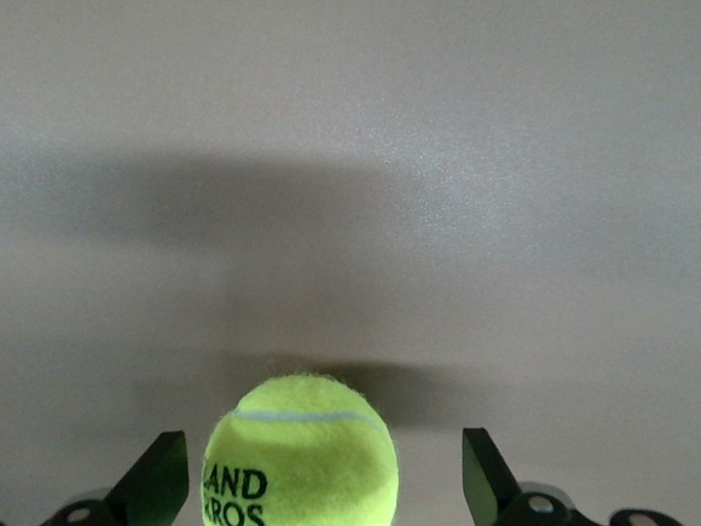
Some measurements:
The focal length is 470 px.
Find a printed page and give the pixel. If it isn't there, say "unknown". unknown
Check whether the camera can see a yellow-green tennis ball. yes
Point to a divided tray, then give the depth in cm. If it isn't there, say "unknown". unknown
